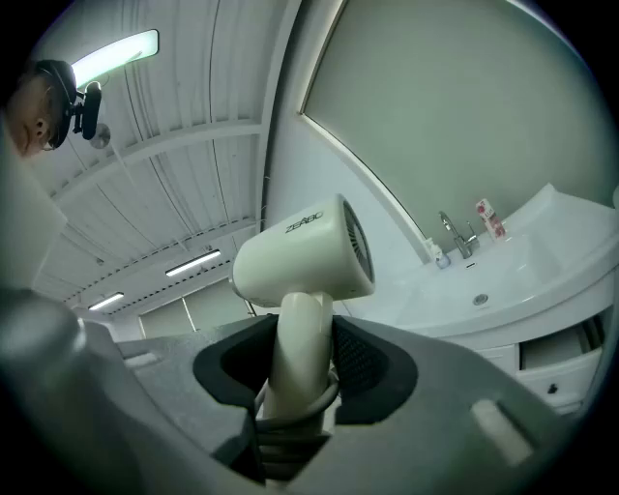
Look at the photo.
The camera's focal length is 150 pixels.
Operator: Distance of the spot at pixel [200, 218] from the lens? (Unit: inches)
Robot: Looks like 82.3 in.
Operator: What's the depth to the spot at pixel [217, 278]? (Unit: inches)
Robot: The spot at pixel [217, 278] sits about 156.7 in away.
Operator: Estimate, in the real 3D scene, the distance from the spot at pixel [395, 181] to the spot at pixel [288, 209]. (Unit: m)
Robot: My estimate is 1.378 m.
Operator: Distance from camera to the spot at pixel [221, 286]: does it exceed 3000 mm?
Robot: yep
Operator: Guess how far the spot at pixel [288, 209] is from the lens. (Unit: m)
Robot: 1.934 m or so.
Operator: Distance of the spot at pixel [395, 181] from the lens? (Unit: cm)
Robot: Roughly 86.1 cm from the viewpoint.
